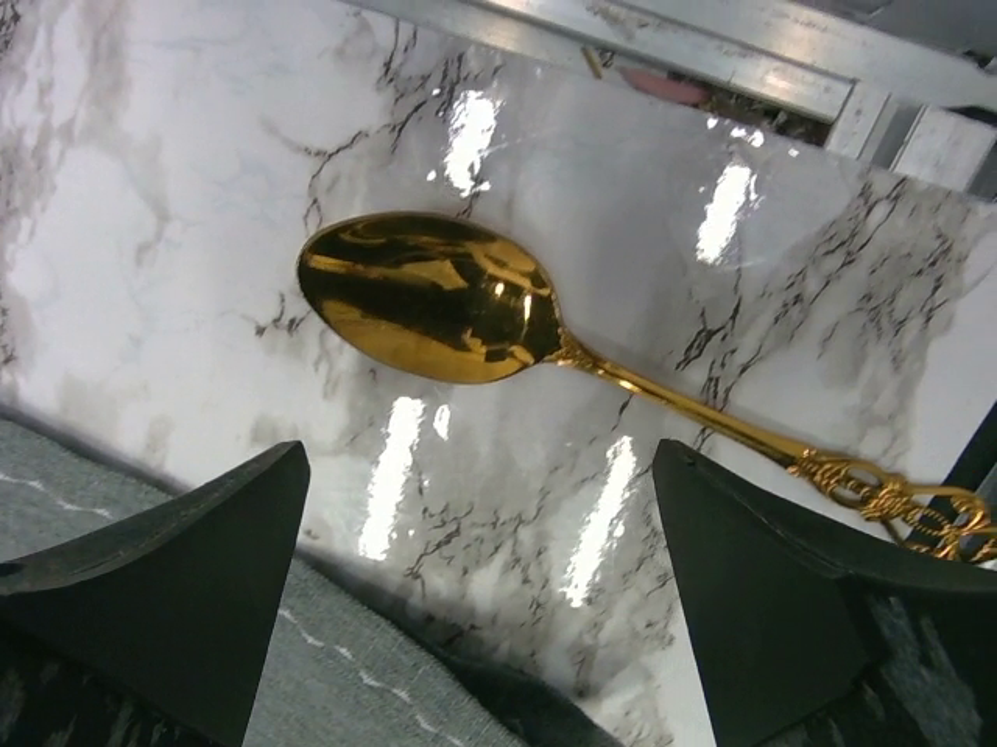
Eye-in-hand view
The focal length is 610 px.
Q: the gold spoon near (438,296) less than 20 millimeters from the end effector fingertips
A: Nope.
